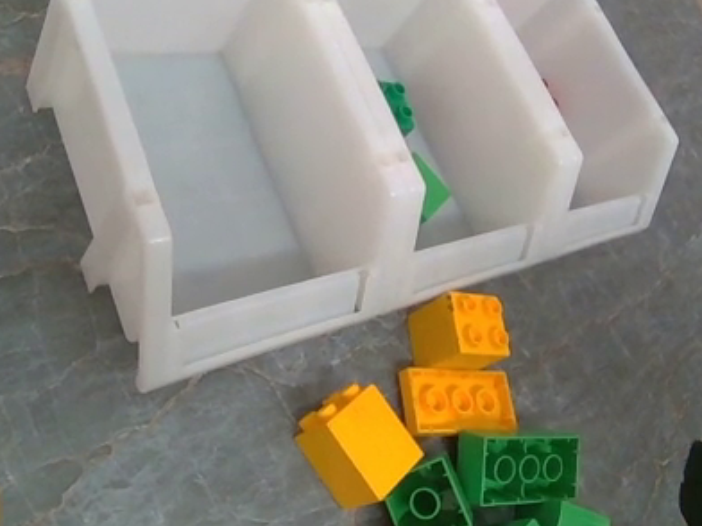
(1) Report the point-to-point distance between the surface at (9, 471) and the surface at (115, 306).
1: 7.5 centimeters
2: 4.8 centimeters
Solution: 1
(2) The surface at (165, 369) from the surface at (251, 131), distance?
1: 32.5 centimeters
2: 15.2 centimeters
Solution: 2
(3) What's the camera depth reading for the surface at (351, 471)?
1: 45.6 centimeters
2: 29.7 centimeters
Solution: 2
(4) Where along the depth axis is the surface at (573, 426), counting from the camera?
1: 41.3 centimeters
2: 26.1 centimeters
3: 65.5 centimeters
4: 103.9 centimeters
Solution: 1
